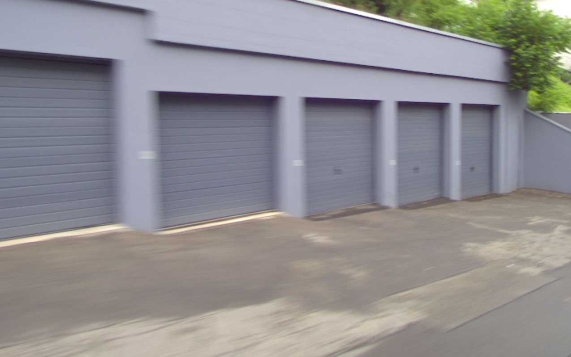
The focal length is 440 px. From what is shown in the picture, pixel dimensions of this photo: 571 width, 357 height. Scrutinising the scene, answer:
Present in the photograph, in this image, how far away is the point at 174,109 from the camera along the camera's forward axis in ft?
23.3

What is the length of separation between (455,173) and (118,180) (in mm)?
9083

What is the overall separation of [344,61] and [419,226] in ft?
11.7

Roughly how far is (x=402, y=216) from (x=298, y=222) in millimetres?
2511

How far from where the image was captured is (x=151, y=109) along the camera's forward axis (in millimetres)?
6910

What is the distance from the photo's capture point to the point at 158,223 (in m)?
7.10

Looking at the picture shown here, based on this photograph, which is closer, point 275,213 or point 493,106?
point 275,213

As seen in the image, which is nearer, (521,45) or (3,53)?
(3,53)

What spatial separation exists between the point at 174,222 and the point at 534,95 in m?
16.4

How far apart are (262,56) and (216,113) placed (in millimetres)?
1289

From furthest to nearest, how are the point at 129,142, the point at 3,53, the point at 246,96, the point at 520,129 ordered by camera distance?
the point at 520,129, the point at 246,96, the point at 129,142, the point at 3,53

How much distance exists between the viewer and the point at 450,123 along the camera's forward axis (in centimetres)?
1197

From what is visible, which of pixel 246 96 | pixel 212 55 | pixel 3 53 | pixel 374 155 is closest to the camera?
pixel 3 53

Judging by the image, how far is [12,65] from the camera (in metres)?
5.72

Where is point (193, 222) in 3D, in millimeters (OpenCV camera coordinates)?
(-1527, 692, 7434)

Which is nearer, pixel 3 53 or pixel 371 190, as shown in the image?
pixel 3 53

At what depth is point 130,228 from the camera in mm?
6437

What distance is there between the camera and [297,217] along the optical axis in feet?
27.0

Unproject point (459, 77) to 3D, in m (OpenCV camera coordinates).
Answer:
(4.78, -2.68, 11.97)

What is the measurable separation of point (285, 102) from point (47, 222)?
431 centimetres

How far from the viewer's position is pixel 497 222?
8.61 meters

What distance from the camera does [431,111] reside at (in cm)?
1173

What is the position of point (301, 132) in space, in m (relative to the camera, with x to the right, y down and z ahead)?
(0.31, -0.87, 8.49)
